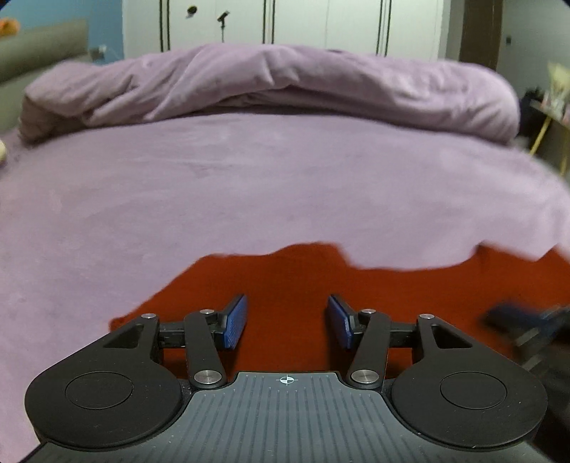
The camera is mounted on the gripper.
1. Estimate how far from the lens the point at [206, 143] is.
Roughly 40.9cm from the viewpoint.
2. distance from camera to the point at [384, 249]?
Approximately 22.3cm.
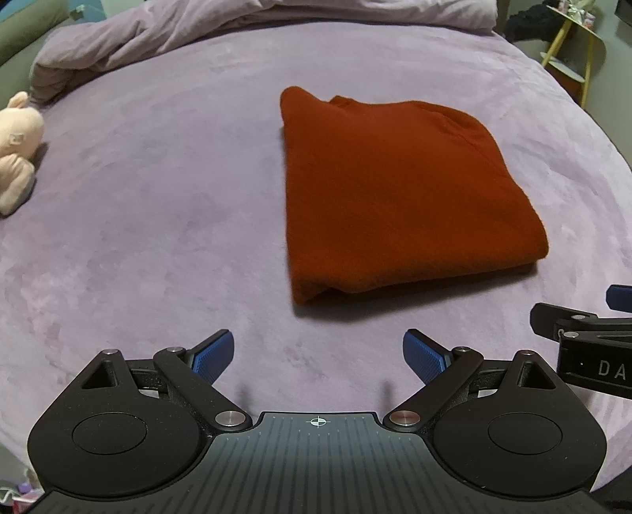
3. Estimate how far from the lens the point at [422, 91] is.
Roughly 38.5cm from the viewpoint.
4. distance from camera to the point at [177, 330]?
Approximately 21.8cm.
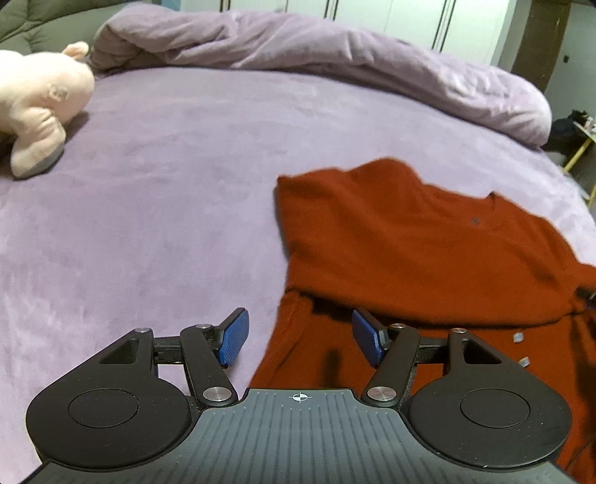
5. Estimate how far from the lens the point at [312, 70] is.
Roughly 66.4cm from the viewpoint.
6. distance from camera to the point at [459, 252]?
Approximately 24.5cm.
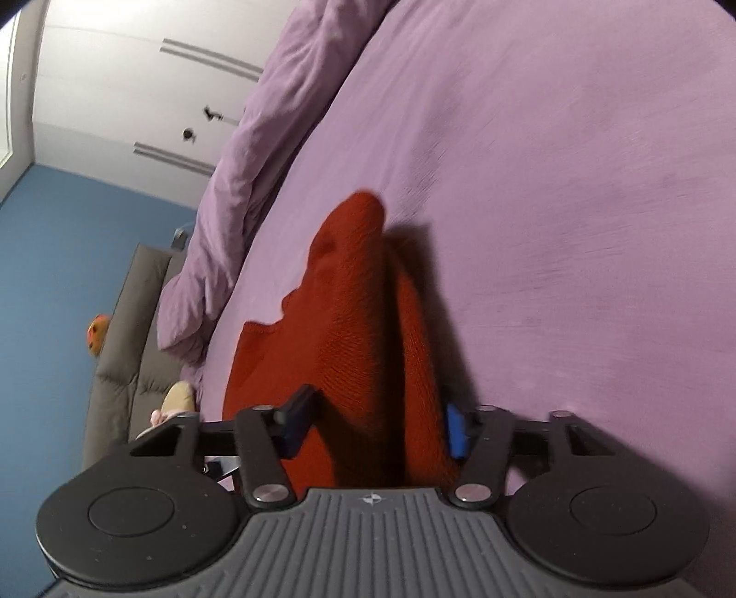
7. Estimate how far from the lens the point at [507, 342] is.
Roughly 12.6cm from the viewpoint.
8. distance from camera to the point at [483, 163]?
Approximately 15.9cm.
